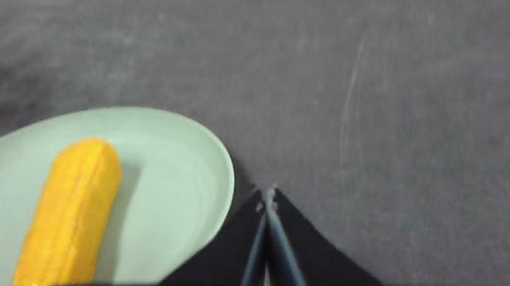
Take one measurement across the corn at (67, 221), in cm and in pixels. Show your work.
True size ≈ 3.9 cm
Endpoints: (35, 212), (104, 231)
Apparent size = √((104 - 35)² + (231 - 212)²) = 72 px
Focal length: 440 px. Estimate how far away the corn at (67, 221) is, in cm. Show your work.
Depth = focal length · true size / apparent size = 440 · 3.9 / 72 = 23.8 cm
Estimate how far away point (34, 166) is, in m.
0.33
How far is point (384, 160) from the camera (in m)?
0.33
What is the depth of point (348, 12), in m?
0.59
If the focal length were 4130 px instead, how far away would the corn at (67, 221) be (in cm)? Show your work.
Depth = focal length · true size / apparent size = 4130 · 3.9 / 72 = 223.7 cm
